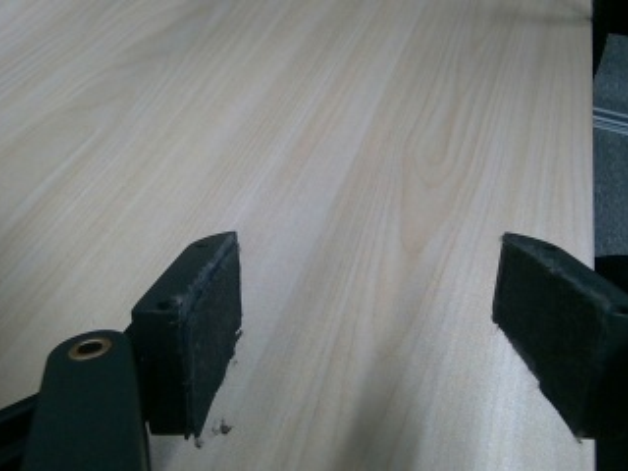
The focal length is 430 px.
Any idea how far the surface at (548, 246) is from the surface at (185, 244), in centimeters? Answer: 13 centimeters
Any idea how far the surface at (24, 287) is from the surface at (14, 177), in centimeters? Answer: 6 centimeters
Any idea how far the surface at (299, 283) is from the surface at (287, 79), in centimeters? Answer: 13 centimeters
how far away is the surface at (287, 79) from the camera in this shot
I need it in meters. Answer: 0.23 meters
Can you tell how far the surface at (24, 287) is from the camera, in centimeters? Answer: 16 centimeters
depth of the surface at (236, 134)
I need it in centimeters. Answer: 21 centimeters
